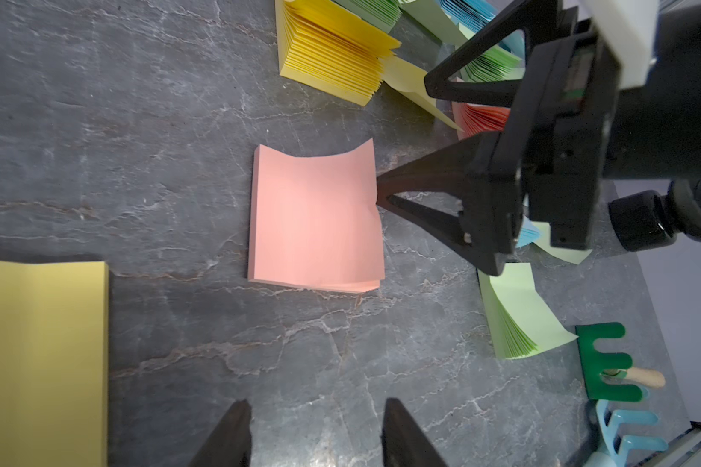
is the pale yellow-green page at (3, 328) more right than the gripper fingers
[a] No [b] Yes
[a] No

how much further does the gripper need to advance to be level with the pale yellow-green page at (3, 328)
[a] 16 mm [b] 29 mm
[a] 16 mm

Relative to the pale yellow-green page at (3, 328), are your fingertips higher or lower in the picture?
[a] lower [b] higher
[a] lower

